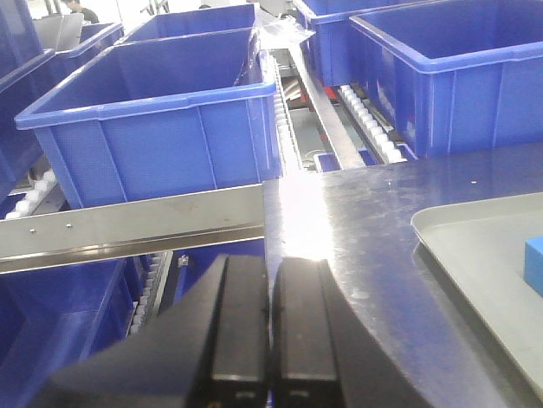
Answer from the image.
> I need the actual distance from the spot at (66, 115) to the spot at (499, 374), not the on-screen one. (in centimetres) Round it.
54 cm
> Which is at less depth: the spot at (276, 344) or the spot at (20, 393)?
the spot at (276, 344)
> Estimate the camera's range to the spot at (499, 374). (in centimetres) Round it.
27 cm
> Which of the two, the spot at (277, 316) or the spot at (510, 385), is further from the camera?
the spot at (510, 385)
> Would you say the spot at (9, 50) or the spot at (66, 115) is farther from the camera?
the spot at (9, 50)
